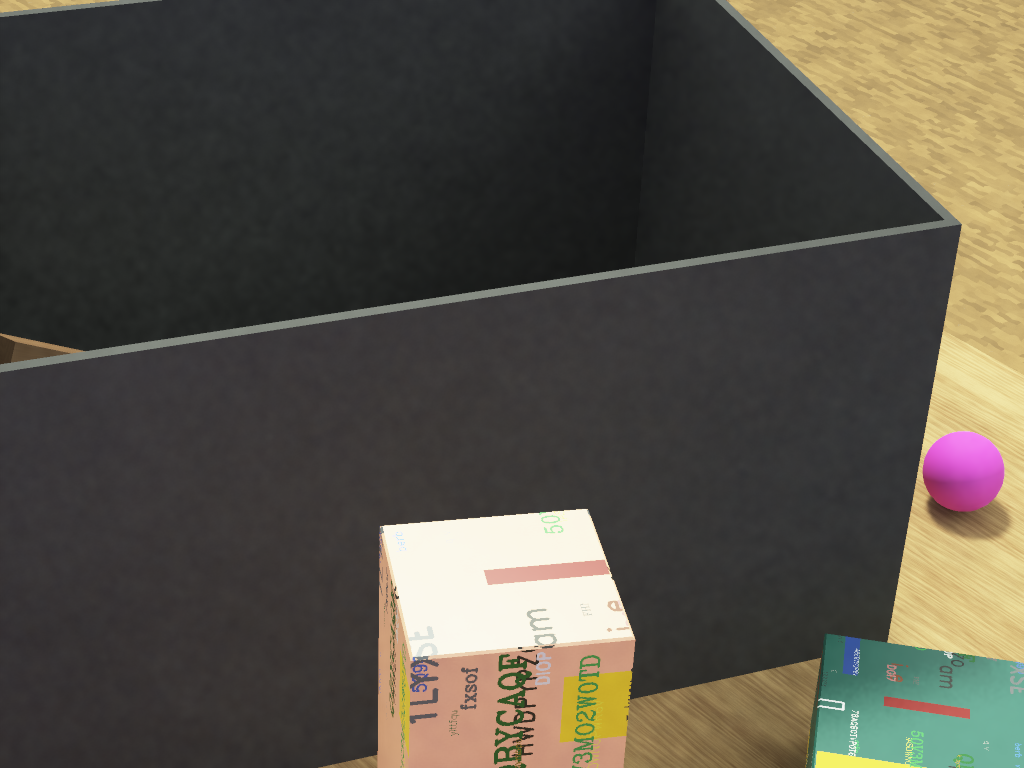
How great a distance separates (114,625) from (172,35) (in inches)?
12.85

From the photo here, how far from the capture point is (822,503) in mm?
931

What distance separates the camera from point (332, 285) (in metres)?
1.141

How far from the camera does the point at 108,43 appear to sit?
40.30 inches

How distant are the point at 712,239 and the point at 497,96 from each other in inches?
5.23

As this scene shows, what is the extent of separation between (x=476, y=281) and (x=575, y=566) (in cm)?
49.5

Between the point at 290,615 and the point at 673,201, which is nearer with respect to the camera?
the point at 290,615

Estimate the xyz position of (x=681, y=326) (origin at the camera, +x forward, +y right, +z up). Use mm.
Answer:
(851, 66, 23)

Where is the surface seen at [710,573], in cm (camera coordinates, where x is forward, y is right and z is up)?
(93.0, 8.5, -8.1)

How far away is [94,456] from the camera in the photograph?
2.587 feet

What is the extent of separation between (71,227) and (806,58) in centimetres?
265.9

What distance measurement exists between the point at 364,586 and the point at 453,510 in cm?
4.7

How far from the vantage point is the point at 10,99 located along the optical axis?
102.2cm

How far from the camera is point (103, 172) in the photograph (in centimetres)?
105.9

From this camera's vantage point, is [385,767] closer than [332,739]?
Yes

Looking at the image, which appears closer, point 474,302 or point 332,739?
point 474,302

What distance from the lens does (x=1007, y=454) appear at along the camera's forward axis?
1124mm

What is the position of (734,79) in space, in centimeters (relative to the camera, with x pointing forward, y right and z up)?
(104.2, 10.7, 14.6)

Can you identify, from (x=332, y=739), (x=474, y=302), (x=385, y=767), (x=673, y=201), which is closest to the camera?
(x=385, y=767)

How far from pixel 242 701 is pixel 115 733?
5.2cm

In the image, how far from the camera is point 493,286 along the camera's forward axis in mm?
1177

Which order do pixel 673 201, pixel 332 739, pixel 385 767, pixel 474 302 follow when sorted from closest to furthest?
pixel 385 767
pixel 474 302
pixel 332 739
pixel 673 201

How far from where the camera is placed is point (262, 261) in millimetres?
1118
